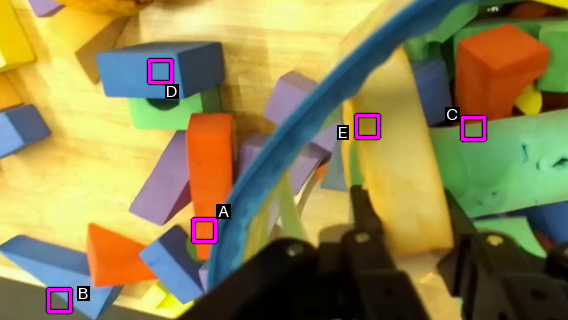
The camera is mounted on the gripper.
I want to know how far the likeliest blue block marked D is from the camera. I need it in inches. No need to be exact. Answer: 14
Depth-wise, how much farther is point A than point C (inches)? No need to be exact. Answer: 10
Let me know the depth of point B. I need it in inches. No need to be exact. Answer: 84
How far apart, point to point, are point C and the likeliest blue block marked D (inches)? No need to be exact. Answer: 10
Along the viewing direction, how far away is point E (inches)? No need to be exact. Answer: 6
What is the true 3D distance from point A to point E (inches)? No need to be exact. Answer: 12
